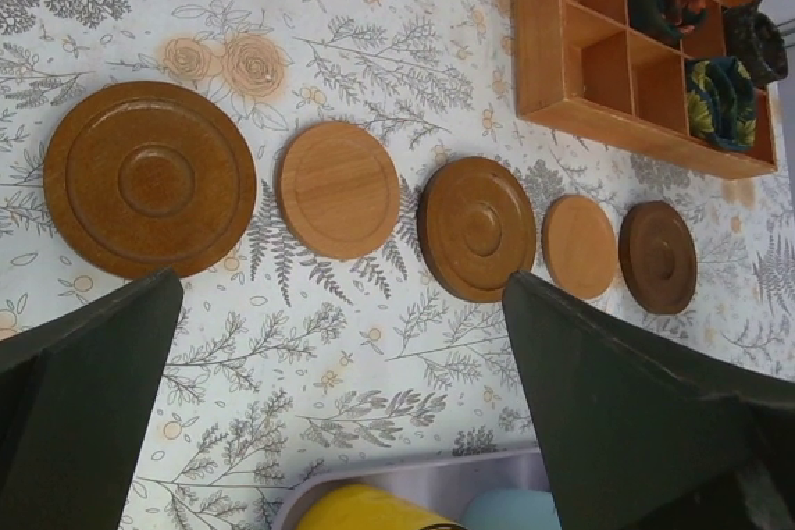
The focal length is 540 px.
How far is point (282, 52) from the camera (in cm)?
35.0
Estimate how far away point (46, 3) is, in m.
0.28
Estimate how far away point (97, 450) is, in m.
0.10
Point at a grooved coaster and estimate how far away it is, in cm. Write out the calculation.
Location: (150, 184)
Edges: (45, 180), (255, 180)
Size in pixels = 255 - 45 = 210 px
Real size ≈ 10.6 cm
Distance from the camera = focal length · real size / size in pixels = 540 · 10.6 / 210 = 27.3 cm
